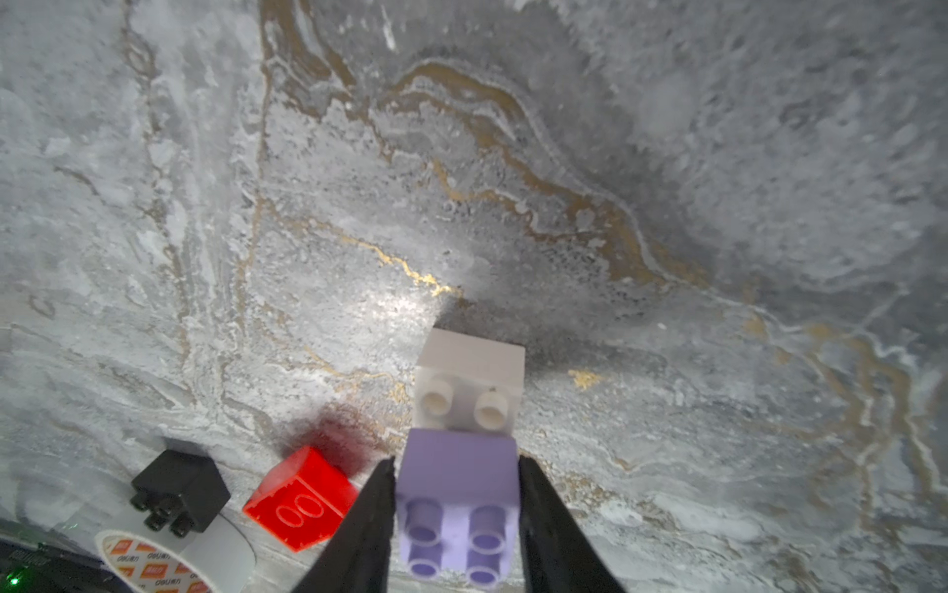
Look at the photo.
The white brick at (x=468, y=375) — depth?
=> 9.5 cm
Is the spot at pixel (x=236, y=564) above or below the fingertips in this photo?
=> below
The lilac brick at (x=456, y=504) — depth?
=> 7.9 cm
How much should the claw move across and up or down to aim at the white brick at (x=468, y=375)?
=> right by 0.2 cm, then up by 2.5 cm
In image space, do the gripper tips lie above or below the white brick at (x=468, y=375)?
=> below
